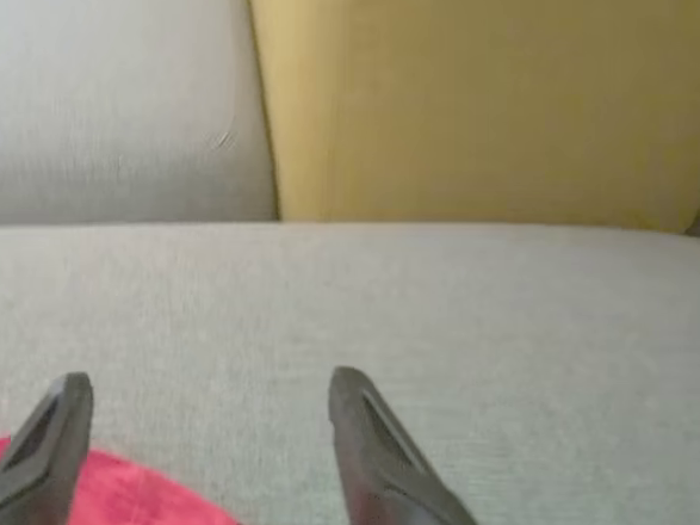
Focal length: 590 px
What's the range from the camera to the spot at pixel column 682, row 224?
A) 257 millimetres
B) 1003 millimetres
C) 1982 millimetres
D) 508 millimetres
D)
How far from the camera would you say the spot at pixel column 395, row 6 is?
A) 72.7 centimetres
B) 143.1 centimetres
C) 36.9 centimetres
C)
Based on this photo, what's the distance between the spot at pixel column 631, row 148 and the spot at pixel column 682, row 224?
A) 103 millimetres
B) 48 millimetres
A)
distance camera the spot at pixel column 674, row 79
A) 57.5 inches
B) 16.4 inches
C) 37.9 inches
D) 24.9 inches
B)
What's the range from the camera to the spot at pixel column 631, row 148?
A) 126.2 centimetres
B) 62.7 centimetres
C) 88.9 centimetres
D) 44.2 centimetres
D)
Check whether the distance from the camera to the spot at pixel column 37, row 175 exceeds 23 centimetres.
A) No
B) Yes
B)
